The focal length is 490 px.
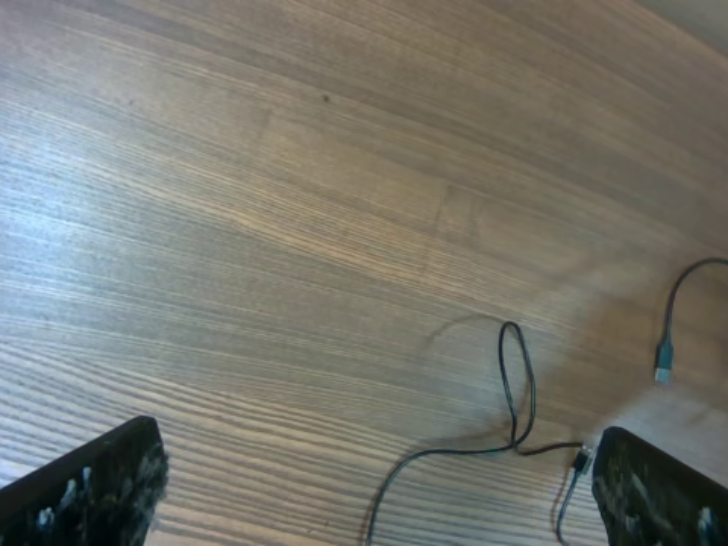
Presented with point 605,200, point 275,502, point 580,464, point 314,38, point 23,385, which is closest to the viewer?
point 23,385

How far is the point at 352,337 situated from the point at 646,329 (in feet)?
1.027

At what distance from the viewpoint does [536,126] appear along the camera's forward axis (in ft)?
1.549

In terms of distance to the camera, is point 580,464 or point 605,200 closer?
point 580,464

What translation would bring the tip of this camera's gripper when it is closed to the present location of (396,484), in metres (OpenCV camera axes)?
(0.024, 0.141, 0.308)

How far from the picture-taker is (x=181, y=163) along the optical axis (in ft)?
1.239

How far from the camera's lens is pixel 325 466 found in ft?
1.275

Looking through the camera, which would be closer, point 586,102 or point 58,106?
point 58,106

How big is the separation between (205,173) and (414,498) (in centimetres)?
31.2

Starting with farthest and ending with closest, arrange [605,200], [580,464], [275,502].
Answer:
1. [605,200]
2. [580,464]
3. [275,502]

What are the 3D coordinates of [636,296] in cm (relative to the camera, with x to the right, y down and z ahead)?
(28.0, 2.4, 49.1)

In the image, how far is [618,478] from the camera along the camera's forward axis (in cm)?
8.5

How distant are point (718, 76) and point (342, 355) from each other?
0.545 m

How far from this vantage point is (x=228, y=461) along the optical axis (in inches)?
14.53

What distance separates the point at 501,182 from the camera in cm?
45.6

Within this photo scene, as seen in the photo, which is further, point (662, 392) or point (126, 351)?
point (662, 392)

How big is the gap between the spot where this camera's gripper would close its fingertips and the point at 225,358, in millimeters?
301

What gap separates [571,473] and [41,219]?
486 millimetres

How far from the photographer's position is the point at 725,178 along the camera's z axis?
542 mm

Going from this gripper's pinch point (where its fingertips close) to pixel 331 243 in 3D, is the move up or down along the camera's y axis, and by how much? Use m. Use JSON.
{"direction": "up", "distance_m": 0.058}

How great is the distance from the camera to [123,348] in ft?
1.168

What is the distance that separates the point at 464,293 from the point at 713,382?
316mm

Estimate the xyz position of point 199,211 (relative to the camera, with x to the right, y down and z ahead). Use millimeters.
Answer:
(-124, -47, 378)

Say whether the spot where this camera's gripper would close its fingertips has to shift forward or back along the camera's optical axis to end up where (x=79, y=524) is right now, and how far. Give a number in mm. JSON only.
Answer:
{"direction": "back", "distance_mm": 22}

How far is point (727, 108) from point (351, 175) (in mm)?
470

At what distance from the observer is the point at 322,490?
386 mm

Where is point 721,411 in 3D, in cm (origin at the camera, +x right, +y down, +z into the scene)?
(38.8, 15.1, 51.1)
